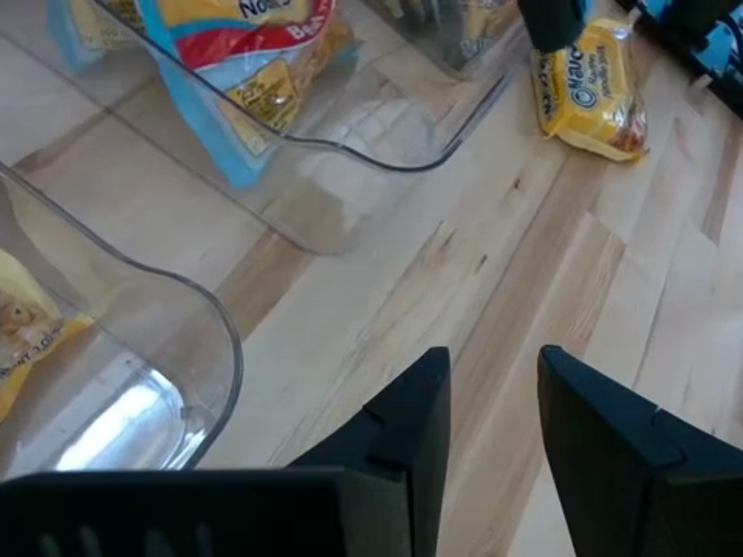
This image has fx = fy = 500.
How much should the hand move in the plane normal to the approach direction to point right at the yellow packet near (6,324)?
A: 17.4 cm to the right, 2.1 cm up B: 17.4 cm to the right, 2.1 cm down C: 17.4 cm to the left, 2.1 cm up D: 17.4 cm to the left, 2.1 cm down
D: 17.4 cm to the left, 2.1 cm down

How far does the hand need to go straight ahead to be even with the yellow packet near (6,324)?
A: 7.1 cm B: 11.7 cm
A: 7.1 cm

